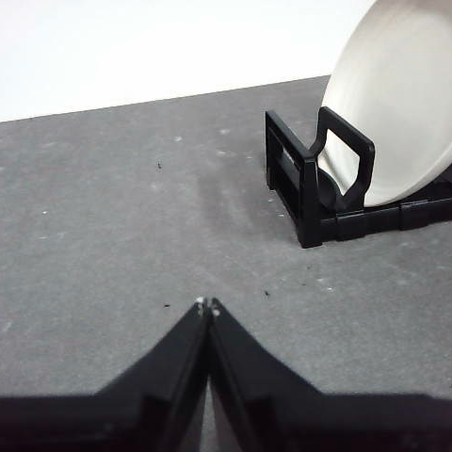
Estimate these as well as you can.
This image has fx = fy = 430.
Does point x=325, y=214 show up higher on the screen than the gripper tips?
Yes.
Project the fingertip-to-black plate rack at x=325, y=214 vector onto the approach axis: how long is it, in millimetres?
215 millimeters.
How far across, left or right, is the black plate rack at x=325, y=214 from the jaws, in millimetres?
96 millimeters to the right.
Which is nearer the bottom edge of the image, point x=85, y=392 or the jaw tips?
Point x=85, y=392.
